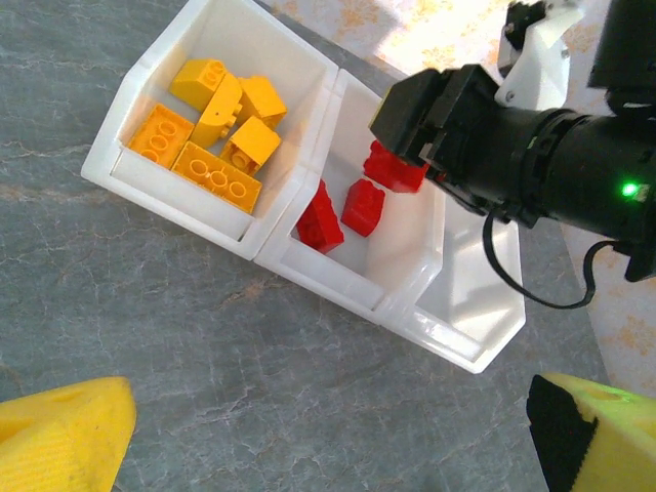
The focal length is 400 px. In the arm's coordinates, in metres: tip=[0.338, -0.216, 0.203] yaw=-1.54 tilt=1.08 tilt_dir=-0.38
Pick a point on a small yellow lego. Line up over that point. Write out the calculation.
Small yellow lego: at (253, 142)
Going straight down, the gripper lands at: (135, 435)
Offset right in the picture ≈ 0.037 m
Offset up in the picture ≈ 0.211 m
Picture right, in the arm's axes = (cos(yaw), sin(yaw)) = (cos(-1.54), sin(-1.54)) = (0.031, -1.000)
Picture up, in the arm's axes = (-sin(yaw), cos(yaw)) = (1.000, 0.031)
Move = offset right × picture right + offset up × picture up = 0.037 × (0.031, -1.000) + 0.211 × (1.000, 0.031) = (0.212, -0.030) m
New position = tip + move = (0.338, -0.216) + (0.212, -0.030) = (0.550, -0.246) m
Length of the move = √(0.212² + (-0.030)²) = 0.214 m
Already lined up (within 0.02 m)? 0.214 ≥ 0.02, so no
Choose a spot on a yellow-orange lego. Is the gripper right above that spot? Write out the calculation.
Yellow-orange lego: at (197, 164)
Going straight down, the gripper lands at: (135, 435)
Offset right in the picture ≈ 0.000 m
Offset up in the picture ≈ 0.180 m
Picture right, in the arm's axes = (cos(yaw), sin(yaw)) = (cos(-1.54), sin(-1.54)) = (0.031, -1.000)
Picture up, in the arm's axes = (-sin(yaw), cos(yaw)) = (1.000, 0.031)
Move = offset right × picture right + offset up × picture up = 0.000 × (0.031, -1.000) + 0.180 × (1.000, 0.031) = (0.180, 0.006) m
New position = tip + move = (0.338, -0.216) + (0.180, 0.006) = (0.518, -0.210) m
Length of the move = √(0.180² + 0.006²) = 0.180 m
Lined up (within 0.02 m)? 0.180 ≥ 0.02, so no
